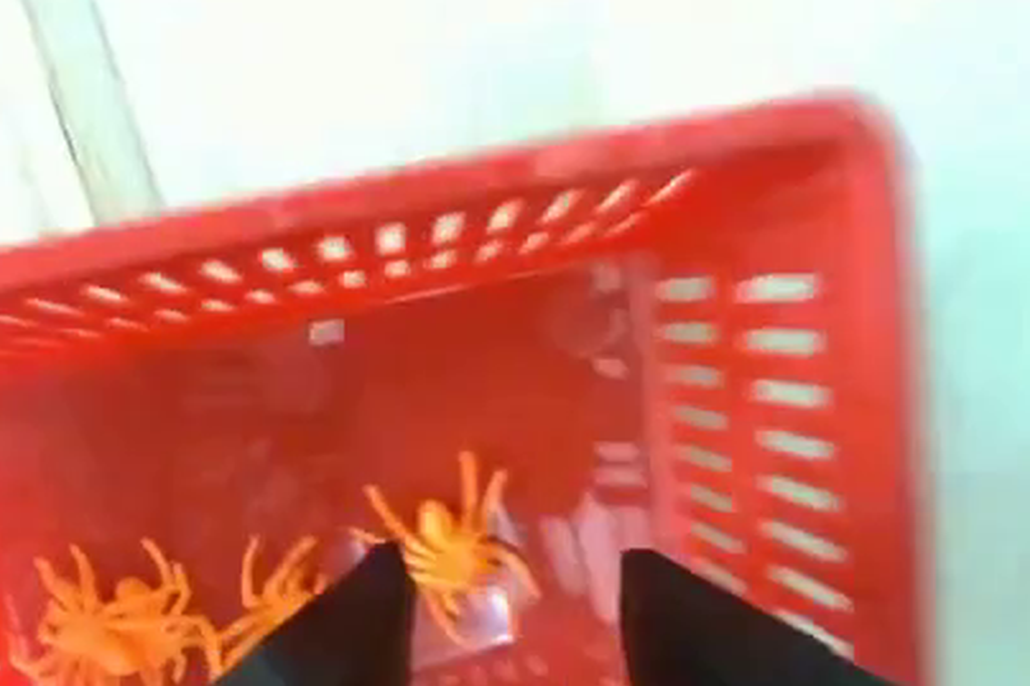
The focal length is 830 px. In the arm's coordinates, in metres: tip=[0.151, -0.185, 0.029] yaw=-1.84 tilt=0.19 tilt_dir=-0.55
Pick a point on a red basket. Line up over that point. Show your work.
Red basket: pixel (781, 365)
Spot straight below the gripper: (498, 520)
Error right in the picture ≈ 0.034 m
Error up in the picture ≈ 0.029 m
Picture right, in the arm's axes = (cos(yaw), sin(yaw)) = (cos(-1.84), sin(-1.84)) = (-0.266, -0.964)
Picture up, in the arm's axes = (-sin(yaw), cos(yaw)) = (0.964, -0.266)
Move = error right × picture right + error up × picture up = 0.034 × (-0.266, -0.964) + 0.029 × (0.964, -0.266) = (0.019, -0.040) m
Target = tip + move = (0.151, -0.185) + (0.019, -0.040) = (0.170, -0.225) m
Distance to move = √(0.019² + (-0.040)²) = 0.044 m
Already lined up (within 0.02 m)? 0.044 ≥ 0.02, so no
